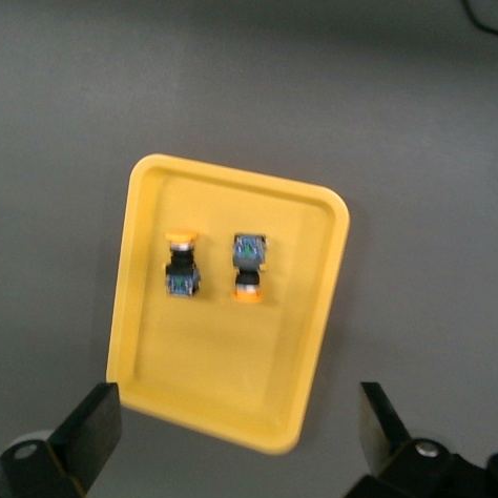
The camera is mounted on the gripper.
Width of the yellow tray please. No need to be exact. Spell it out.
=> twenty-six centimetres
